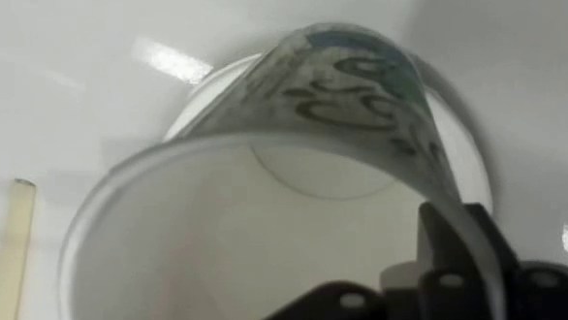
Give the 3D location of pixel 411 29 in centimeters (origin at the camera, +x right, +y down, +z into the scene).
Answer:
(5.1, -5.2, 28.2)

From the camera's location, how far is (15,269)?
1.172 ft

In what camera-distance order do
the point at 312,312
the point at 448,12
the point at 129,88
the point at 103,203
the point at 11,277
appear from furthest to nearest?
the point at 11,277 → the point at 129,88 → the point at 448,12 → the point at 103,203 → the point at 312,312

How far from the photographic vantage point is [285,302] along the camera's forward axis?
0.203 m

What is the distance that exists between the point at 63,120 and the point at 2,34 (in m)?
0.043

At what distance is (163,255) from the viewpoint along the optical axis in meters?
0.187

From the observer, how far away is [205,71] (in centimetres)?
30.2

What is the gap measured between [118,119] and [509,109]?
16.8 centimetres

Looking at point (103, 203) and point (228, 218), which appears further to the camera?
point (228, 218)

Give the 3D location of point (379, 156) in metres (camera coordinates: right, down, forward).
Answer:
(0.018, -0.001, 0.132)

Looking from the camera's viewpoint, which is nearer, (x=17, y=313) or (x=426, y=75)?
(x=426, y=75)

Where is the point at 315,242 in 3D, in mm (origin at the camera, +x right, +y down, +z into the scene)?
(10, 26, 222)

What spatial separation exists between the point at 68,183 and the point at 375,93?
0.212m

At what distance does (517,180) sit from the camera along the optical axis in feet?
0.981

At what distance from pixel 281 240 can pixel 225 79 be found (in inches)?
3.94

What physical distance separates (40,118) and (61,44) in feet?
0.122

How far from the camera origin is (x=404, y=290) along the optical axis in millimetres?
132

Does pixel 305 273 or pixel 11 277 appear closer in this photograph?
pixel 305 273

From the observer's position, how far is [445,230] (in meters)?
0.148

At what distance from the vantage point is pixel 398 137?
0.471 ft

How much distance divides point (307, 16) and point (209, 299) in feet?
0.448

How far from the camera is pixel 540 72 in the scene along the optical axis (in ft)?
0.919

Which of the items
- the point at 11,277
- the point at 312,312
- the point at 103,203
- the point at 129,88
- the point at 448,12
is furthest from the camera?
the point at 11,277
